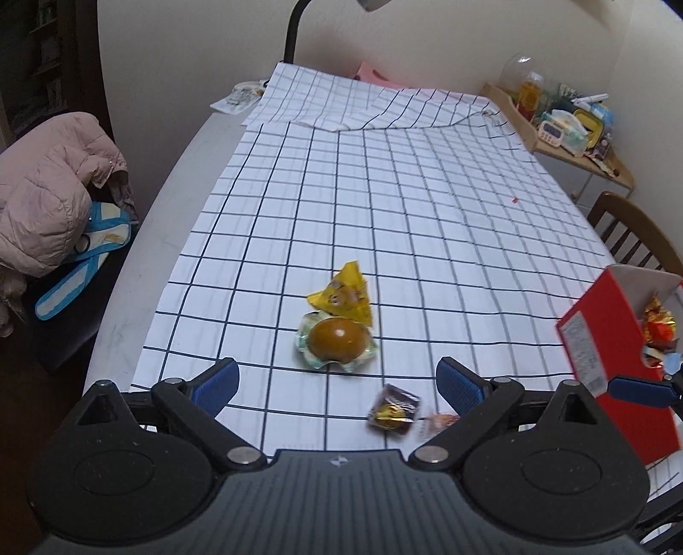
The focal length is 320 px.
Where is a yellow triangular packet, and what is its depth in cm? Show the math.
Location: (343, 294)
Endpoints: (330, 280), (371, 329)
Span in the image = √((371 − 330)² + (329 − 280)²) = 64 px
Physical span ≈ 5.6 cm
Distance from the camera = focal length × physical span / span in the image = 320 × 5.6 / 64 = 28.0 cm
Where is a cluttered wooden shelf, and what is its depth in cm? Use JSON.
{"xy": [567, 124], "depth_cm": 70.5}
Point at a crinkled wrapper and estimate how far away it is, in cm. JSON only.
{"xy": [337, 341], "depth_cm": 25.1}
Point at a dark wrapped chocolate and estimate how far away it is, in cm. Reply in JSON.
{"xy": [394, 410], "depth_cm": 22.2}
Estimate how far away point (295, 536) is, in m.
0.039
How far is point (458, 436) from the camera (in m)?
0.064
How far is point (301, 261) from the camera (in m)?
0.337
